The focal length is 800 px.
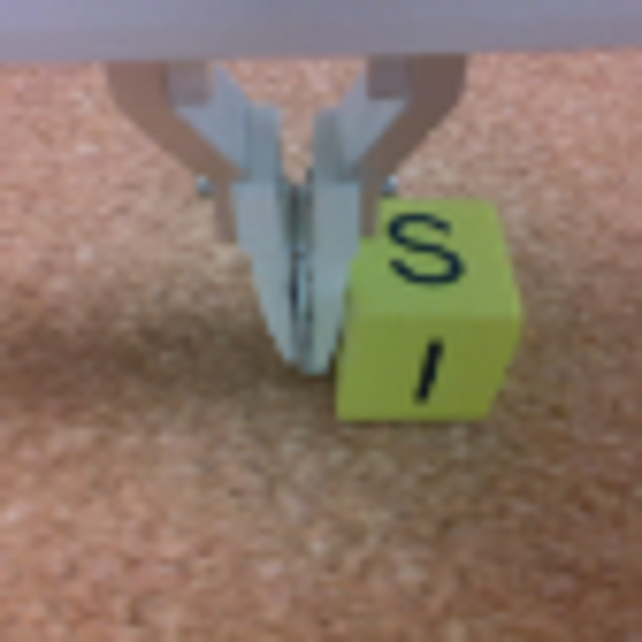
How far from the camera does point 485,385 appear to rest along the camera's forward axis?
181 mm

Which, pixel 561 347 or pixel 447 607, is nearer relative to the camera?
pixel 447 607

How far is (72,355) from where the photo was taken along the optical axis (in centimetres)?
18.5

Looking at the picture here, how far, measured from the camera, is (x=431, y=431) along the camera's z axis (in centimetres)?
17.6

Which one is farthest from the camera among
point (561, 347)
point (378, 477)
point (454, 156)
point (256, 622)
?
point (454, 156)

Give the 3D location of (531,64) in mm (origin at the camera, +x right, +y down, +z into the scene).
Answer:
(68, -86, 272)

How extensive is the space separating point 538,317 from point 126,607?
0.379 ft

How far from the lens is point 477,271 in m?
0.169

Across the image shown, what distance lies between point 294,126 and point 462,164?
0.052m

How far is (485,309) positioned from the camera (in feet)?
0.535

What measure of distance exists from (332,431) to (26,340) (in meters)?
0.074

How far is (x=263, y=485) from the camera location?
16.5cm

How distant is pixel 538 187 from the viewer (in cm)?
23.1

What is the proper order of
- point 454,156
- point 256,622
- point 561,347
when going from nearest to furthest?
1. point 256,622
2. point 561,347
3. point 454,156

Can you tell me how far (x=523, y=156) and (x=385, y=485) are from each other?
120 millimetres

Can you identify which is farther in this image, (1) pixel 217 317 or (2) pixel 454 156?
(2) pixel 454 156

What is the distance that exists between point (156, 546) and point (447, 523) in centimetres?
5.7

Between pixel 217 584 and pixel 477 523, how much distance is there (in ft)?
0.172

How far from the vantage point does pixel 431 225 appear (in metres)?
0.177

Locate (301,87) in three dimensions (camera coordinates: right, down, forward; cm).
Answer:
(-0.9, -7.5, 25.8)

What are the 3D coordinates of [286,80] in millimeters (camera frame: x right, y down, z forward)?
(-14, -78, 260)

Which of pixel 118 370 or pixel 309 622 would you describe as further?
pixel 118 370

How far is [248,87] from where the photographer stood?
10.10 inches
